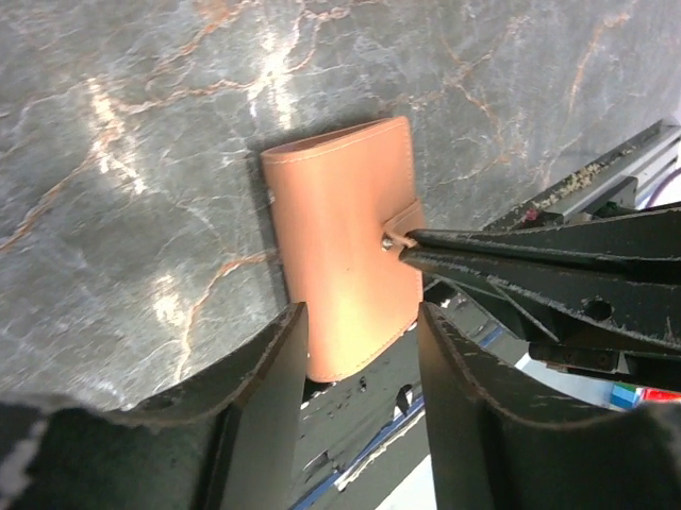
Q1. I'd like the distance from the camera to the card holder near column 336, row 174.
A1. 6.9 inches.

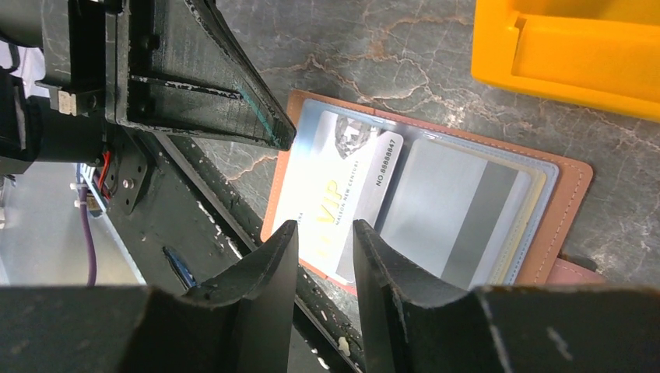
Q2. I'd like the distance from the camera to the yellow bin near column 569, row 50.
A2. 4.1 inches.

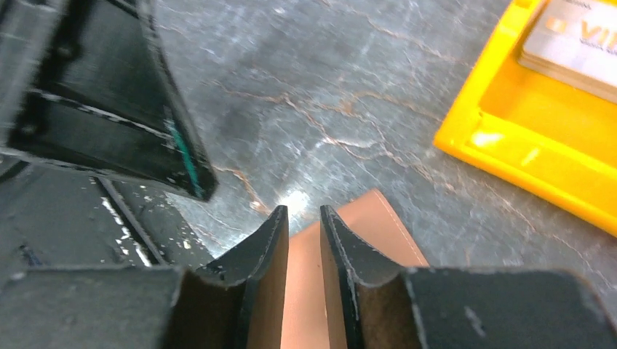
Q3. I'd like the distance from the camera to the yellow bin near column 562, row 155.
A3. 6.0 inches.

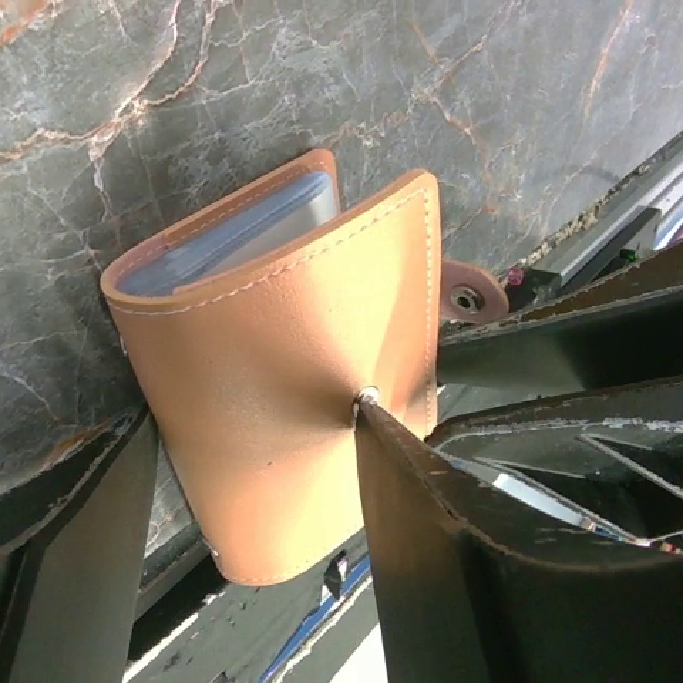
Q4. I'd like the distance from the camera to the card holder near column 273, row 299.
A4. 4.7 inches.

